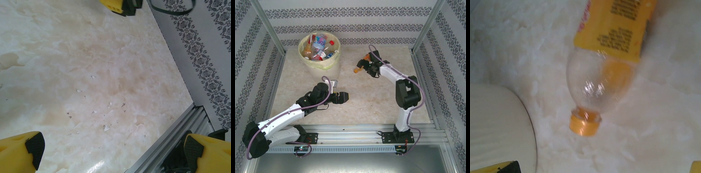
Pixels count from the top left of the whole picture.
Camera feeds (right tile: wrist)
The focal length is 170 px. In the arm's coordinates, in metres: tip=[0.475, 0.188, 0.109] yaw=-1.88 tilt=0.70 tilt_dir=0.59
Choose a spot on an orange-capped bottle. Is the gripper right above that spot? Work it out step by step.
Orange-capped bottle: pixel (604, 71)
Going straight down, the gripper lands at: (657, 136)
Offset right in the image ~ -0.031 m
Offset up in the image ~ 0.061 m
Image right, in the arm's axes = (cos(yaw), sin(yaw)) = (cos(-1.88), sin(-1.88)) = (-0.304, -0.953)
Image up, in the arm's axes = (-sin(yaw), cos(yaw)) = (0.953, -0.304)
Move = offset right * image right + offset up * image up = -0.031 * (-0.304, -0.953) + 0.061 * (0.953, -0.304) = (0.068, 0.011) m
Goal = tip + move = (0.475, 0.188) + (0.068, 0.011) = (0.543, 0.199) m
Length of the move = sqrt(0.068**2 + 0.011**2) = 0.069 m
Lined up (within 0.02 m)? 0.069 >= 0.02, so no
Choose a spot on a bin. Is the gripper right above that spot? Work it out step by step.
Bin: pixel (493, 124)
Going straight down, the gripper lands at: (657, 136)
Offset right in the image ~ -0.195 m
Offset up in the image ~ 0.005 m
Image right, in the arm's axes = (cos(yaw), sin(yaw)) = (cos(-1.88), sin(-1.88)) = (-0.304, -0.953)
Image up, in the arm's axes = (-sin(yaw), cos(yaw)) = (0.953, -0.304)
Move = offset right * image right + offset up * image up = -0.195 * (-0.304, -0.953) + 0.005 * (0.953, -0.304) = (0.064, 0.184) m
Goal = tip + move = (0.475, 0.188) + (0.064, 0.184) = (0.539, 0.372) m
Length of the move = sqrt(0.064**2 + 0.184**2) = 0.195 m
Lined up (within 0.02 m)? 0.195 >= 0.02, so no
